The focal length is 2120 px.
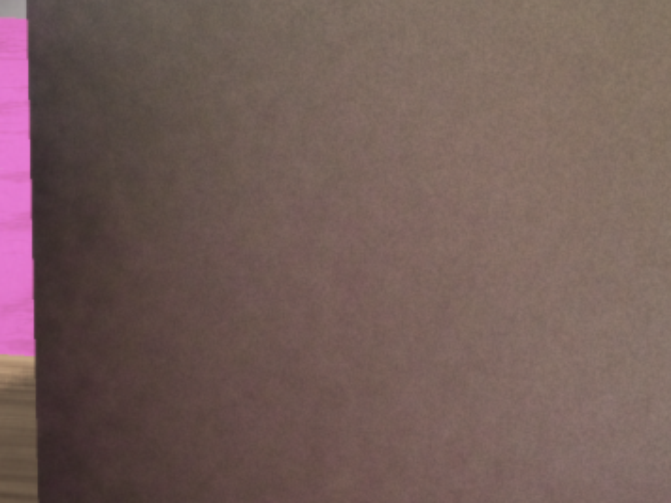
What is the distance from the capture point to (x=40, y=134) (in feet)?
1.131

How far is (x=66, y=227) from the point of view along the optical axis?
345 mm

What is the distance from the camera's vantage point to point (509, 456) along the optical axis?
0.303m

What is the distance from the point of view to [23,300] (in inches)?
25.90

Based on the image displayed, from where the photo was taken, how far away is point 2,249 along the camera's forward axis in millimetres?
733

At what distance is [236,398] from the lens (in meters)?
0.330

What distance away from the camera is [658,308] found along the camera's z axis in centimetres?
28.5

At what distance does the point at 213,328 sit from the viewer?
1.084 feet
